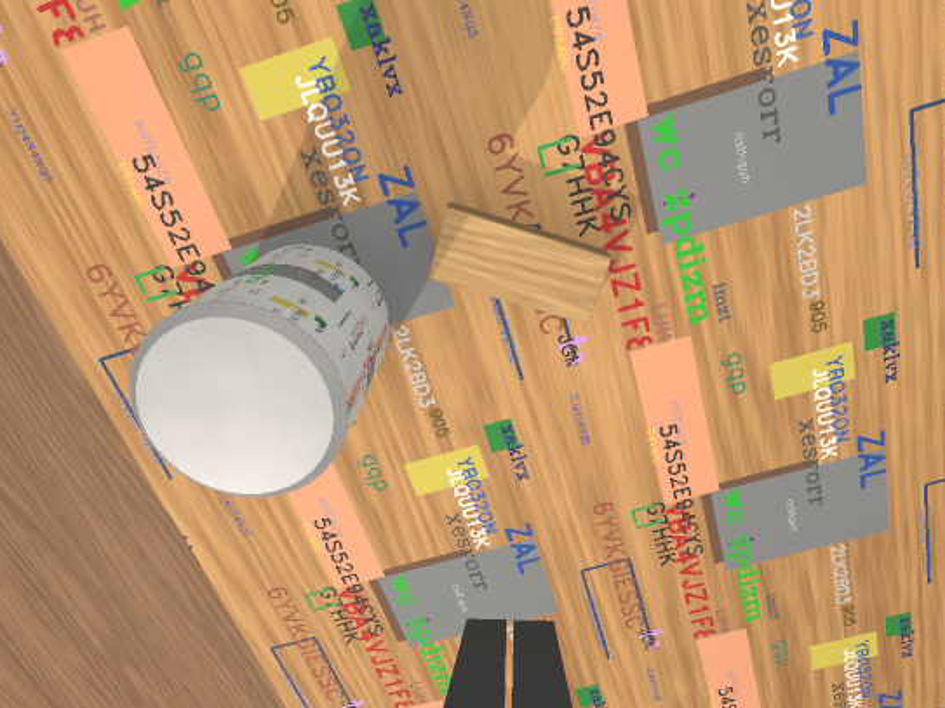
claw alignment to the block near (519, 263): Right: 0.1 centimeters, up: 0.2 centimeters.
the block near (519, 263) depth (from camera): 29.6 centimeters.
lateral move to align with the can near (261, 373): Left: 8.5 centimeters.
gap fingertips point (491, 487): 28.5 centimeters.
